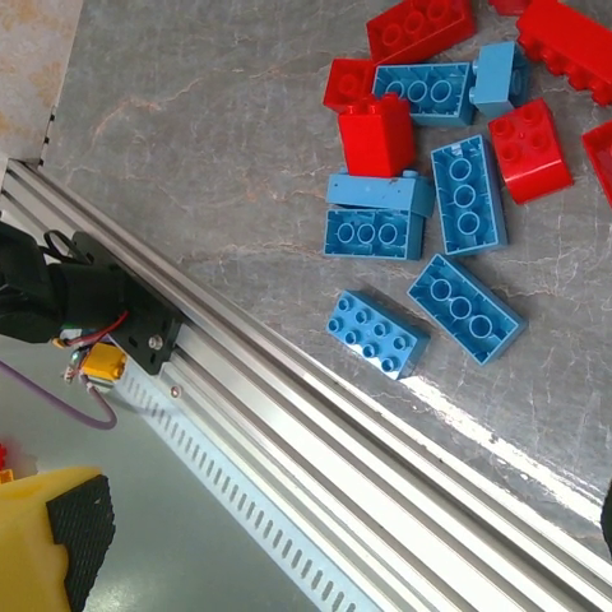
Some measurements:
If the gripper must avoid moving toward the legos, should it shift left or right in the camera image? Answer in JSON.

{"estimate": "left"}

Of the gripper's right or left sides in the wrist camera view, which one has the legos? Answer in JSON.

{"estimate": "right"}

